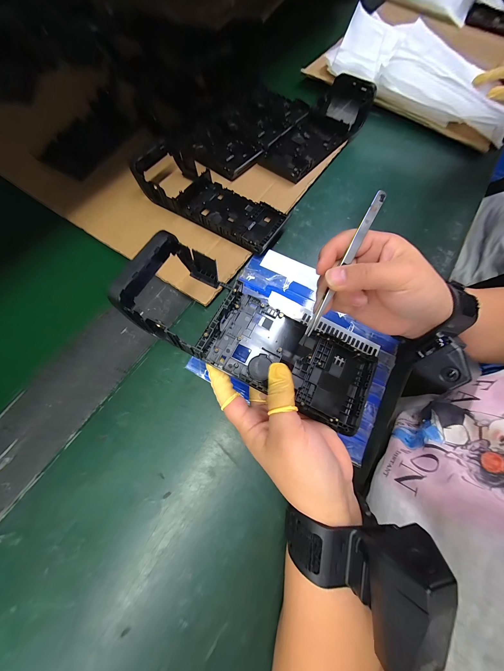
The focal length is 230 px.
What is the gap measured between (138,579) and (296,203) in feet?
1.535

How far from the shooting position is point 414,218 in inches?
14.22

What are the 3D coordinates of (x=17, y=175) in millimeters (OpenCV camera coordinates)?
(-369, -253, 363)

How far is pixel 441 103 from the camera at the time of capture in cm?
39.1

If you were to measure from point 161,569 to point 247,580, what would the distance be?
7.4cm

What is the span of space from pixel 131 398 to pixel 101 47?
2.344 feet

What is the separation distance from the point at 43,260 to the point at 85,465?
1.138ft

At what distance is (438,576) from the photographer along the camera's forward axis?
106 mm

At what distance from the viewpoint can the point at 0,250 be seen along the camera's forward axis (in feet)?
1.198

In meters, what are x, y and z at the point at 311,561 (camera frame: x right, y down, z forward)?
(0.037, 0.140, 0.142)

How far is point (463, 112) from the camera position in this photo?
39.0cm

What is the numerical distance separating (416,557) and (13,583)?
12.46 inches

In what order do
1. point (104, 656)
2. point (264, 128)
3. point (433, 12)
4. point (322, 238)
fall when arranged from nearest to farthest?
1. point (104, 656)
2. point (322, 238)
3. point (264, 128)
4. point (433, 12)

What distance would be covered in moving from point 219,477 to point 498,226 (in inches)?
30.13

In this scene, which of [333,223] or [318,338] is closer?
[318,338]

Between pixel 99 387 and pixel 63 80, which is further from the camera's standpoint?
pixel 63 80

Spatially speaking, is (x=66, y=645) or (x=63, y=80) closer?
(x=66, y=645)

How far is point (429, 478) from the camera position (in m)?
0.172

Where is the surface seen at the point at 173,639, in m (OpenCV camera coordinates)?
(-0.064, 0.247, 0.187)

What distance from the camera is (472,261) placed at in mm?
553

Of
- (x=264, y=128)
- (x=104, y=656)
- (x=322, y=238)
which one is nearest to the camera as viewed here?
(x=104, y=656)

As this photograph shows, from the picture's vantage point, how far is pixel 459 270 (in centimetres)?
57.8

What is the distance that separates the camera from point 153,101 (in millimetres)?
406
